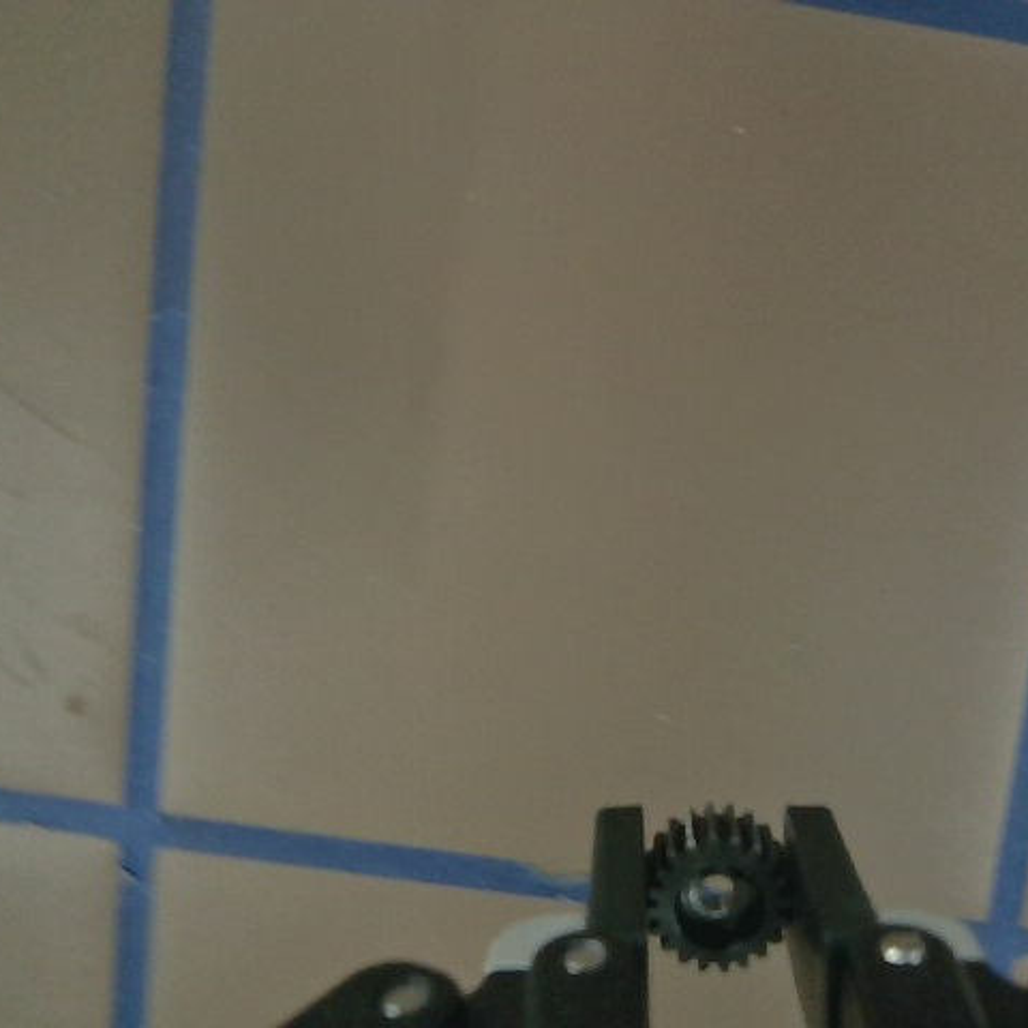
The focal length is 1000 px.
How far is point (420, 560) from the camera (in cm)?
25.7
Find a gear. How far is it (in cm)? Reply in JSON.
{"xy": [718, 904], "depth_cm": 13.4}
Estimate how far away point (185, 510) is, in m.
0.254
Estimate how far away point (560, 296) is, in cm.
24.8
